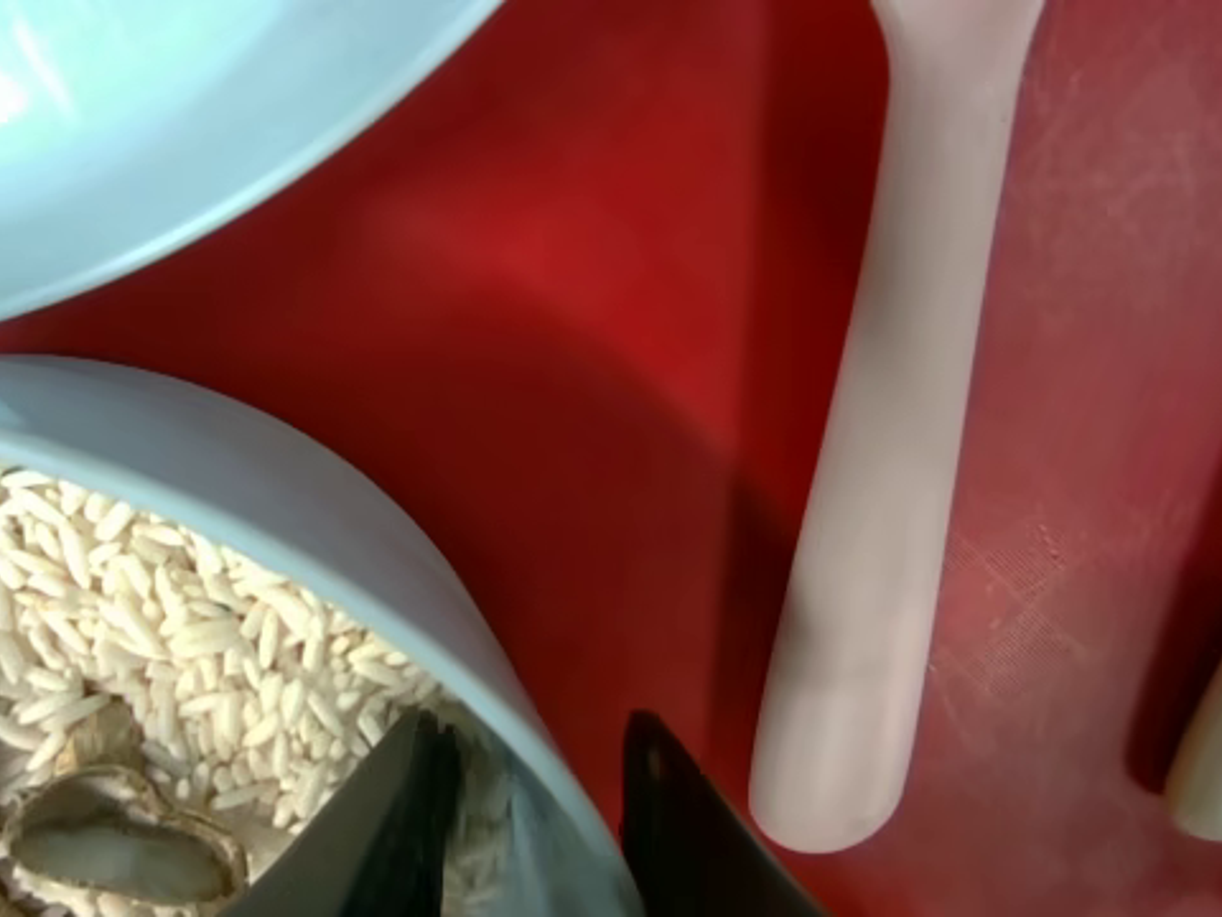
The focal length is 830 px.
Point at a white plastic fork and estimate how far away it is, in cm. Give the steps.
Position in the image: (861, 594)
Opposite edges: (831, 410), (961, 433)
Size in the image = √((961 - 831)² + (433 - 410)²) = 132 px
Real size ≈ 1.5 cm
Distance = focal length · real size / size in the image = 830 · 1.5 / 132 = 9.4 cm
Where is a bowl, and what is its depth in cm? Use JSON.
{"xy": [115, 429], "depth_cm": 6.7}
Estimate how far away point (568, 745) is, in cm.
11.4
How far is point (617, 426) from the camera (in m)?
0.097
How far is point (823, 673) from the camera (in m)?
0.105
